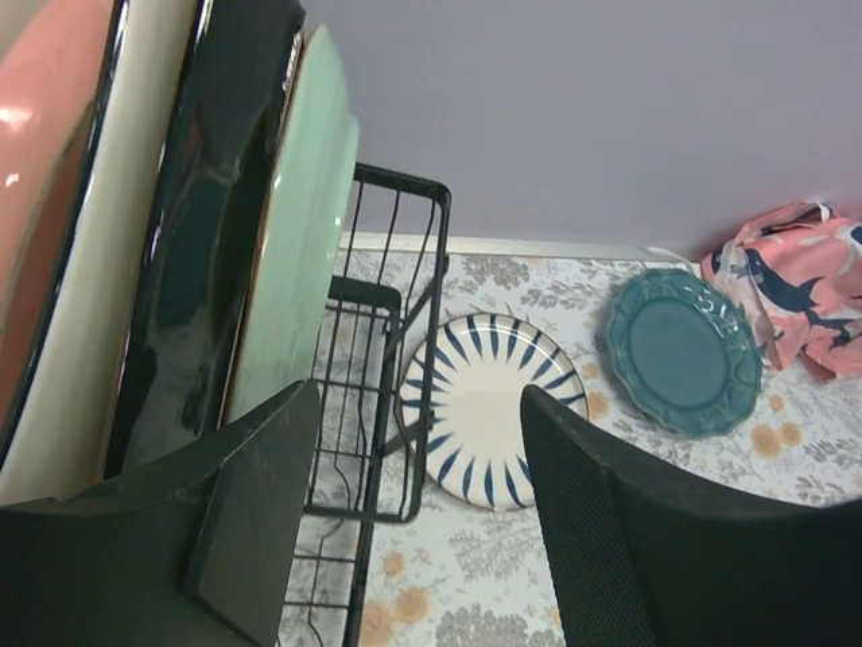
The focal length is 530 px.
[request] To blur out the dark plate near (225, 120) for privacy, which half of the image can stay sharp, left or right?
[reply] right
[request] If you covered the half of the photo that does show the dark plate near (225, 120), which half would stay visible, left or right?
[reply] right
